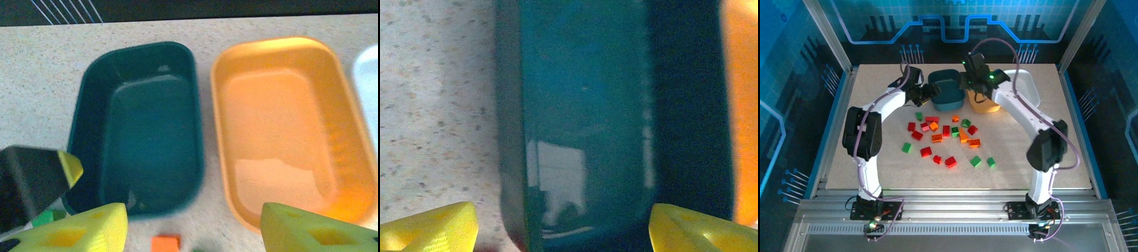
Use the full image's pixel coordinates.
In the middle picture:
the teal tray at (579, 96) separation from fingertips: 12.4 centimeters
